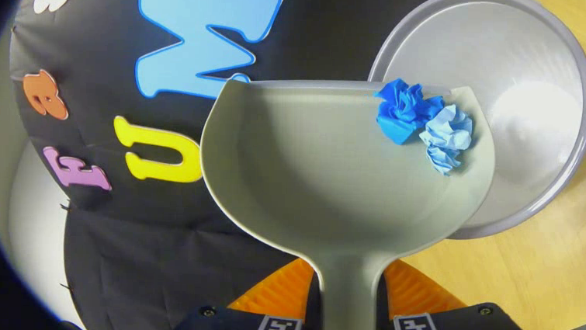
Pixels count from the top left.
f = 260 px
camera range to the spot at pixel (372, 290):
101 millimetres
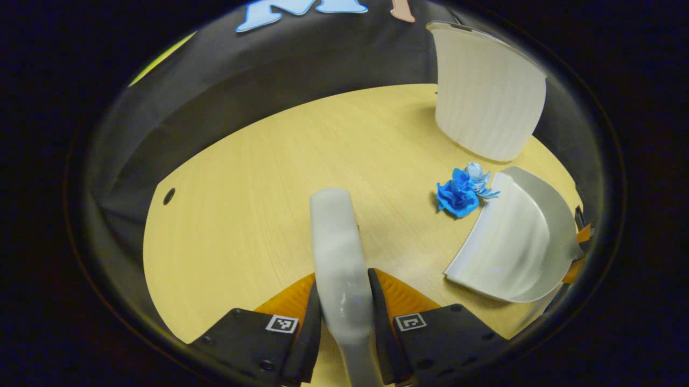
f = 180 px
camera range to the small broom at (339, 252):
115 millimetres
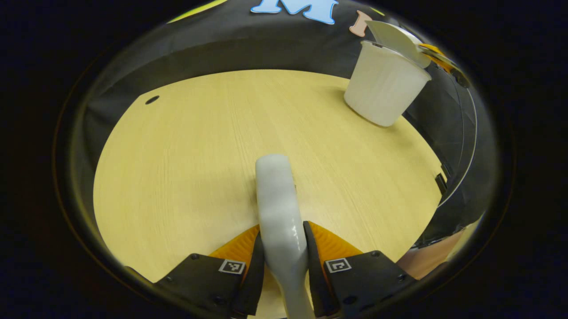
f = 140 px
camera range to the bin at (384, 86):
210 millimetres
